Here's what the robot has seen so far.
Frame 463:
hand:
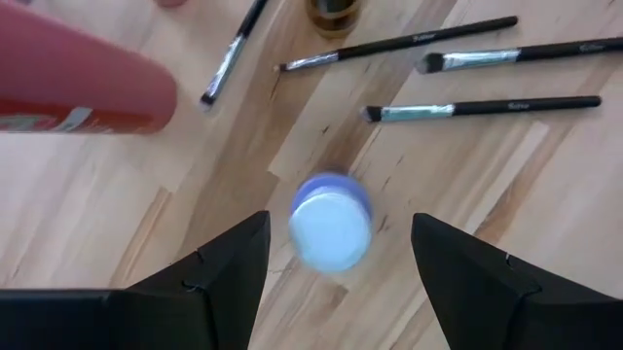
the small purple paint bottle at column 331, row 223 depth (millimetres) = 103
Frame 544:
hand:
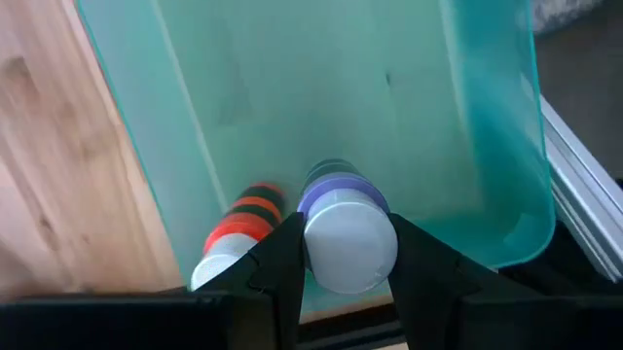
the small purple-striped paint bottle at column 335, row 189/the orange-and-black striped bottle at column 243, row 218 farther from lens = orange-and-black striped bottle
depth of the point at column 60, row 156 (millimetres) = 214
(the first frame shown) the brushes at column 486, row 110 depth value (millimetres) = 183
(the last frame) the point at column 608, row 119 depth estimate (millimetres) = 207
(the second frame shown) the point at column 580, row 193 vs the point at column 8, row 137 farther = point at column 8, row 137
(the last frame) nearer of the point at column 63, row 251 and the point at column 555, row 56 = point at column 555, row 56
